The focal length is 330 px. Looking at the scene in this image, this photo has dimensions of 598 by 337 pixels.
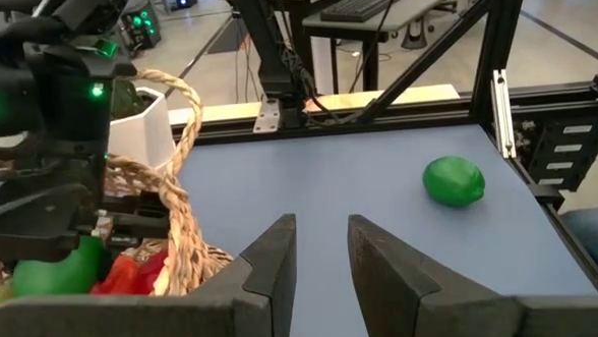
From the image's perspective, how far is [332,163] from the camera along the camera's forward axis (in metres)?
0.596

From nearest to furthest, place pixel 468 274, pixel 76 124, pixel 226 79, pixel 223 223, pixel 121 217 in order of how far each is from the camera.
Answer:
pixel 76 124
pixel 121 217
pixel 468 274
pixel 223 223
pixel 226 79

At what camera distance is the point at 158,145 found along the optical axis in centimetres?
59.8

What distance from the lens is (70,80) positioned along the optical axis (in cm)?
21.8

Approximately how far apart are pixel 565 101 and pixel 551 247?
0.407 metres

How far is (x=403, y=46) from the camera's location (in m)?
3.452

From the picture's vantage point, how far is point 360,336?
13.68 inches

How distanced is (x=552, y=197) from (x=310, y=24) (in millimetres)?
974

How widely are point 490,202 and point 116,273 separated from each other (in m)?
0.494

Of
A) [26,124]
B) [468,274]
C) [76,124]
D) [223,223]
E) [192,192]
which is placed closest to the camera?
[26,124]

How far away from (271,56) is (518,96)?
505mm

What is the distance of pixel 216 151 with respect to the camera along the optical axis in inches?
26.71

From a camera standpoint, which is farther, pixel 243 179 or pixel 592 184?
pixel 592 184

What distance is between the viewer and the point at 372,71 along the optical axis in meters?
1.796

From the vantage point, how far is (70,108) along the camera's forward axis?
225mm

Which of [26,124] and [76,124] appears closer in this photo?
[26,124]

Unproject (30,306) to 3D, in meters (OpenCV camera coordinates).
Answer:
(-0.029, 0.015, 0.034)

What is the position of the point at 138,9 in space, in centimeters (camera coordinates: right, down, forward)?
(-191.6, -189.6, 390.4)

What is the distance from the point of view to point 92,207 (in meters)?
0.238

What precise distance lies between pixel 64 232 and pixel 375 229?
210 mm

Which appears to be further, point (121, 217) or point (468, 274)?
point (468, 274)

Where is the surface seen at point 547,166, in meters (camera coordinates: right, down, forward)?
(0.510, -0.004, 0.679)

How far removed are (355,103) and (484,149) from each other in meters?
0.289
